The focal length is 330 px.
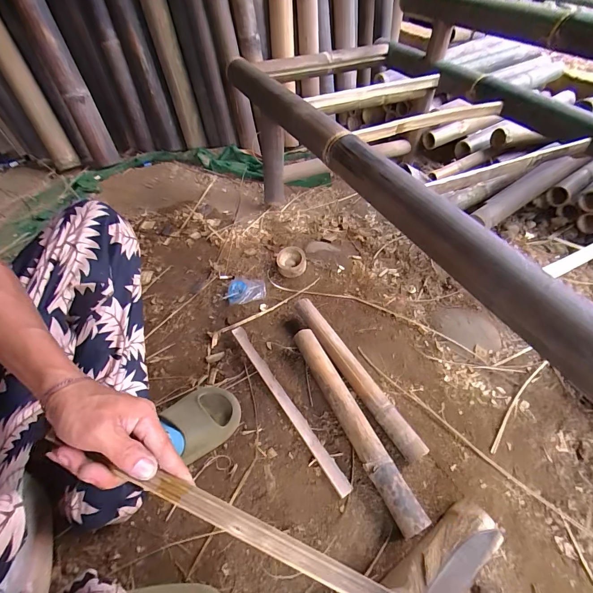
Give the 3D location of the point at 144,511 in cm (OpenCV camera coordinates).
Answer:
(-24.3, 34.6, 53.1)

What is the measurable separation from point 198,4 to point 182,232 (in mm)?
587

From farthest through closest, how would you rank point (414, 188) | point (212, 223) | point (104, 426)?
point (212, 223) > point (414, 188) > point (104, 426)

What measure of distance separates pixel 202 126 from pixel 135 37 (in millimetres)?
306

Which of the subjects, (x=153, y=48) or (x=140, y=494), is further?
(x=153, y=48)

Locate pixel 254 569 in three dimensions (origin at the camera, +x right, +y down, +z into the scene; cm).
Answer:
(-6.2, 40.1, 48.6)

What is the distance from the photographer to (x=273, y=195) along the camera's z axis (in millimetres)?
1046

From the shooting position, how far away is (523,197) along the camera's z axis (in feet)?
2.973

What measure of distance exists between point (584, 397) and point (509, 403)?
0.496 ft

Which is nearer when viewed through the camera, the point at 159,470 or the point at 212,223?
the point at 159,470

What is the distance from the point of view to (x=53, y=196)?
41.38 inches

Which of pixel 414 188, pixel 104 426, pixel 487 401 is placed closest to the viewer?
pixel 104 426

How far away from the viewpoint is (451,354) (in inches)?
28.11

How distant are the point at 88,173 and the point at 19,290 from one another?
3.343 ft

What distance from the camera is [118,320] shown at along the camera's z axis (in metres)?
0.487

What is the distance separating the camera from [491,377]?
27.13 inches

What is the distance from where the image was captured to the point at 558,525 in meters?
0.526

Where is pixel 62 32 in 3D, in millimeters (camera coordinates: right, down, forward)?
(-729, -822, 1030)

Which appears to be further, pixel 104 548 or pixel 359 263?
pixel 359 263

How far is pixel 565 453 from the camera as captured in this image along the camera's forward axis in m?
0.598

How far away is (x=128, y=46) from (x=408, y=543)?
4.740ft

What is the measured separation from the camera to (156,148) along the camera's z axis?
1259 mm

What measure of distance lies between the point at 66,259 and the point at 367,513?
580 millimetres
